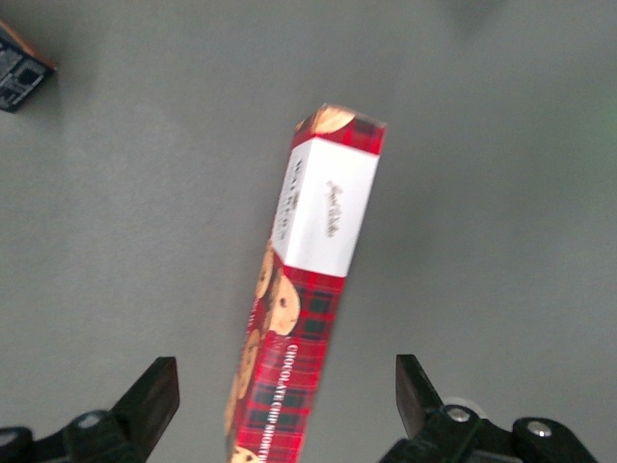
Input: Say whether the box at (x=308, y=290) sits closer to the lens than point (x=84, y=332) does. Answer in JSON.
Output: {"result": true}
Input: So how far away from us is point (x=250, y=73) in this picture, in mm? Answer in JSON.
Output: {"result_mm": 277}
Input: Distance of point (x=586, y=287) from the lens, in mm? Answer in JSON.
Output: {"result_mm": 351}
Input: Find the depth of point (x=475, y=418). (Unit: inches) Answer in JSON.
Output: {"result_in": 4.0}
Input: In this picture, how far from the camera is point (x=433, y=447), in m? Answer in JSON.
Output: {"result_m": 0.085}
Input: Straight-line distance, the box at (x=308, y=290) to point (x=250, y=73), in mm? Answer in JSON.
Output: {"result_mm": 171}
